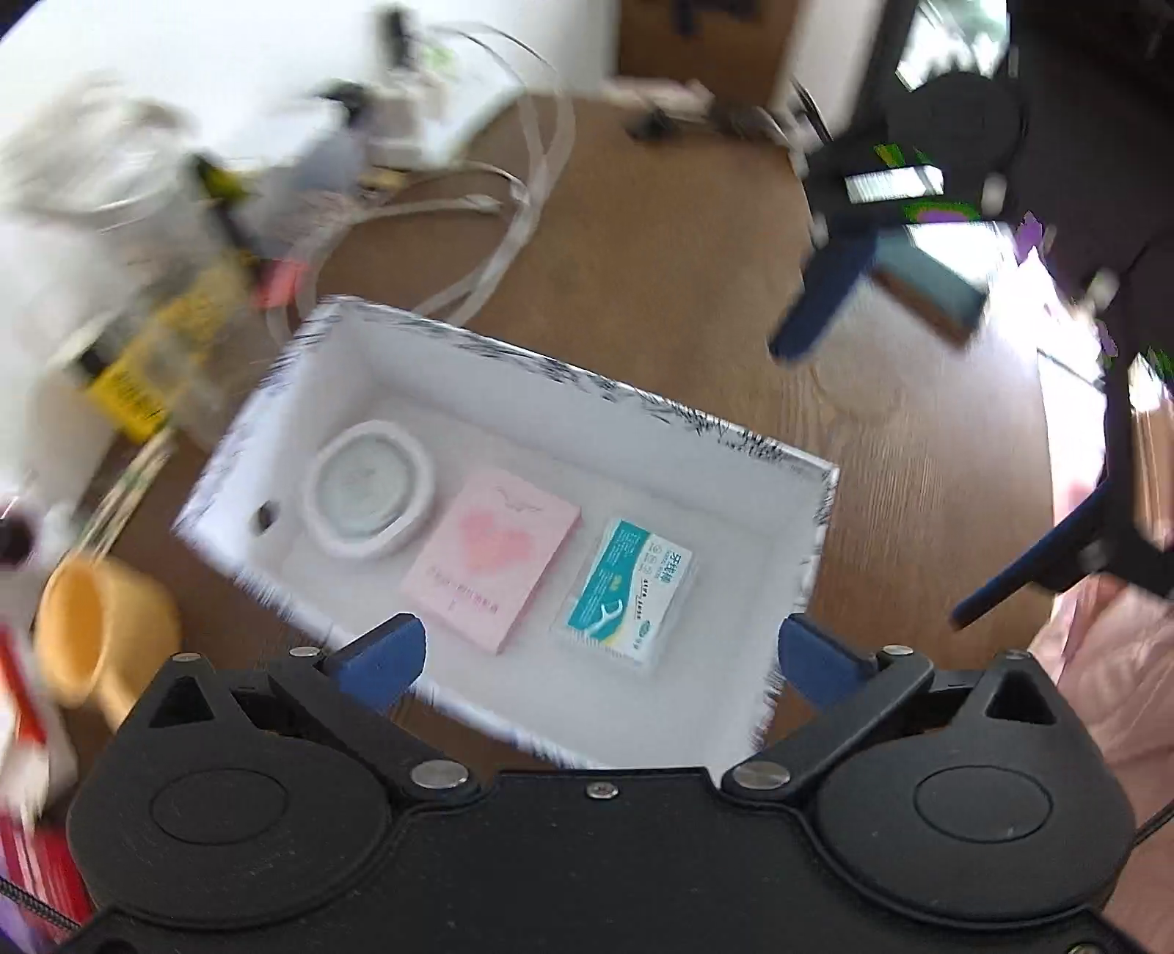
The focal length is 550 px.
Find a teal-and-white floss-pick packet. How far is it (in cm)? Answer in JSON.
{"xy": [632, 595], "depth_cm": 26.8}
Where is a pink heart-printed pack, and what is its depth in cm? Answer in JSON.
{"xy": [489, 558], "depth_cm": 26.7}
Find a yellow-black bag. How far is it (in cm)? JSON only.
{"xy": [147, 368], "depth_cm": 23.0}
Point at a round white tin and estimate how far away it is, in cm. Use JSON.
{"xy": [371, 492], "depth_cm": 27.3}
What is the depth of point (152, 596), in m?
0.253
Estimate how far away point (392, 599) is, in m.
0.260
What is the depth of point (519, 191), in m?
0.416
